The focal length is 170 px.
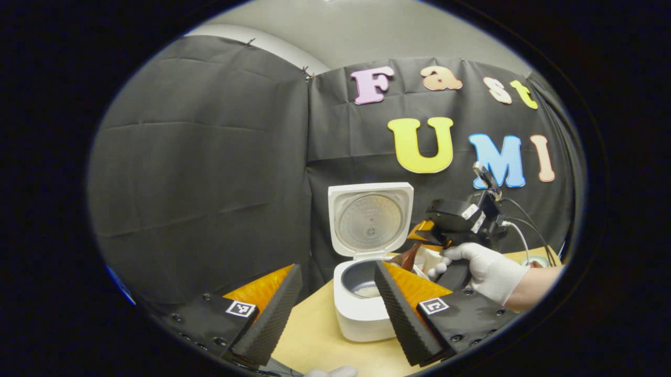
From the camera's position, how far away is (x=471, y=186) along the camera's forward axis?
25.41 inches

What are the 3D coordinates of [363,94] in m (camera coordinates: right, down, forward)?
(0.179, -0.698, 0.903)

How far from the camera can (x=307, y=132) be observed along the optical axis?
1062 millimetres

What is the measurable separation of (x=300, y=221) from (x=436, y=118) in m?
1.039

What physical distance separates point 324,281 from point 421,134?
1.273 metres

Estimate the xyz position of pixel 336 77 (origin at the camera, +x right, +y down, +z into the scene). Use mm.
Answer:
(8, -949, 981)

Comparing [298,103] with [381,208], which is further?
[298,103]

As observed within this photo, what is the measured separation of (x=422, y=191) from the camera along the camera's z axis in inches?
30.61

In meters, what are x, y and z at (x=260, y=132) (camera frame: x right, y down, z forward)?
(-0.386, -0.336, 0.748)

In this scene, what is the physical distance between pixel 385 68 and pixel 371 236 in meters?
1.176

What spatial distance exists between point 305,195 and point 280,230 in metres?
0.291

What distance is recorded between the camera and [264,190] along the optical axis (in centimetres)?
77.6

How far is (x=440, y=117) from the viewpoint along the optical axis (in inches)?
27.63

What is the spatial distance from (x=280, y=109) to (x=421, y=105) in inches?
32.42

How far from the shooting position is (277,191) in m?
0.842

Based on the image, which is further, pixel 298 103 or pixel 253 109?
pixel 298 103

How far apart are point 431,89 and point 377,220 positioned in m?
0.928

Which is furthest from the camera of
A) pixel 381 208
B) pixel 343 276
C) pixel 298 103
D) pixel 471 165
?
pixel 298 103

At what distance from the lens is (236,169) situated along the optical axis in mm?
650

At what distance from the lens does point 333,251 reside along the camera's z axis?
3.372 feet

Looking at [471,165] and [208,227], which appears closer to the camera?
[208,227]

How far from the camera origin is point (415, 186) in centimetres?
79.5

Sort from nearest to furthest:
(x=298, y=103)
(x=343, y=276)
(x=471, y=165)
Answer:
(x=343, y=276) < (x=471, y=165) < (x=298, y=103)
